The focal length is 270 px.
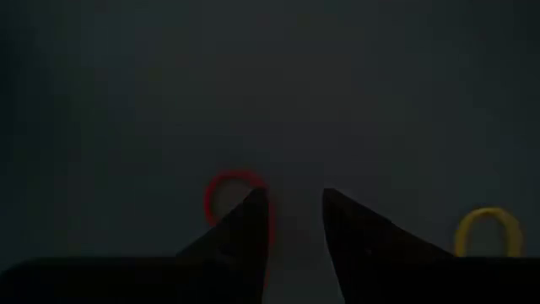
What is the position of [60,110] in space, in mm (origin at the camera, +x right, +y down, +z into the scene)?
(-92, -19, 117)

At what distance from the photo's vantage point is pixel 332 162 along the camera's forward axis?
128 millimetres

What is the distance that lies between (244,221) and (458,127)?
120 millimetres

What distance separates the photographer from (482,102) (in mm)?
135

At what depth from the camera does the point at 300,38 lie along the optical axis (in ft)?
0.42

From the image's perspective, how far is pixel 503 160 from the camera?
5.31 inches

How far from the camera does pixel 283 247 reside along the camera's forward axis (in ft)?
0.41

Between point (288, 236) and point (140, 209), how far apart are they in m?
0.07

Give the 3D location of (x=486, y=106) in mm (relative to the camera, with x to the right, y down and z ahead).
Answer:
(107, -24, 135)

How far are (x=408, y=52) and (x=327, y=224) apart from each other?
0.10 meters

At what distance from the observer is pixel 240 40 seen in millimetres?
126

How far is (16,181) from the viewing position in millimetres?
114

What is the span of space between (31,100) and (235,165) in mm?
92

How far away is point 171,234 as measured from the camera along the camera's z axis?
0.393 ft

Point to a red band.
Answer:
(229,193)
